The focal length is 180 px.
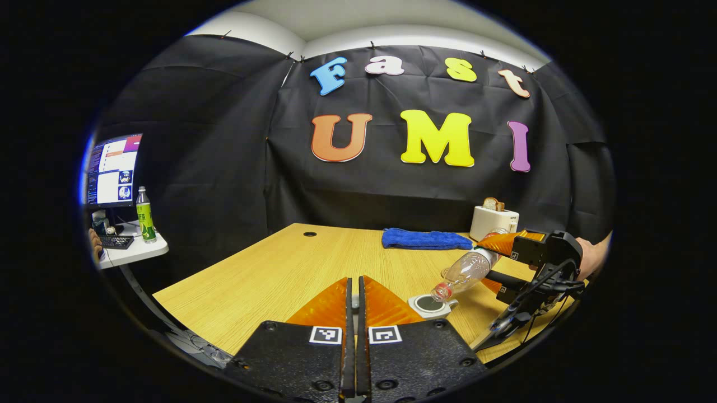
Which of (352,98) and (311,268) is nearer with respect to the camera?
(311,268)

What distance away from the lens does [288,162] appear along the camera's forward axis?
2.834 feet

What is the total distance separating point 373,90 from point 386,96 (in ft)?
0.29

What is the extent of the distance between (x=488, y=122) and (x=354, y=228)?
92.8 cm

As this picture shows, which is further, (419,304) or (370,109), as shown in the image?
(370,109)

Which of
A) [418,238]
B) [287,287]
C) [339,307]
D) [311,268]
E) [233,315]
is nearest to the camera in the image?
[339,307]

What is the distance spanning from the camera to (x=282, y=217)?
36.45 inches

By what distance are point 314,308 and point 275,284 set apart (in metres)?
0.29

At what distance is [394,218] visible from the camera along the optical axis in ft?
2.60

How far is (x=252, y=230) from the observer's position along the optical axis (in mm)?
818

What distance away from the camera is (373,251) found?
1.830 ft

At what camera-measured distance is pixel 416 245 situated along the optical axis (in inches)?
22.81

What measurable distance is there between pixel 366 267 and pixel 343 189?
0.47 metres

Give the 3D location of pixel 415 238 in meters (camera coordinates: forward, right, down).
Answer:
(0.620, 0.212, 0.138)

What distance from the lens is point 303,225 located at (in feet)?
2.69

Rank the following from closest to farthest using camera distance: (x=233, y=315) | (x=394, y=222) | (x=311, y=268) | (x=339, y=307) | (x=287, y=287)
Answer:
(x=339, y=307)
(x=233, y=315)
(x=287, y=287)
(x=311, y=268)
(x=394, y=222)

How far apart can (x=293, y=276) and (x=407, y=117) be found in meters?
0.87

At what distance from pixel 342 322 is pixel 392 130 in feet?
2.83

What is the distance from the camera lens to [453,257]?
1.609 ft

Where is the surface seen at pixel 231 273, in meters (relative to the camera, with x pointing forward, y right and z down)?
(0.310, -0.291, 0.178)

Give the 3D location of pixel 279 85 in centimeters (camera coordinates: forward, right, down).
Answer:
(81.7, -50.0, -87.0)

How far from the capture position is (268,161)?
34.22 inches

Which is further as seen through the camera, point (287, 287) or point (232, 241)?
point (232, 241)
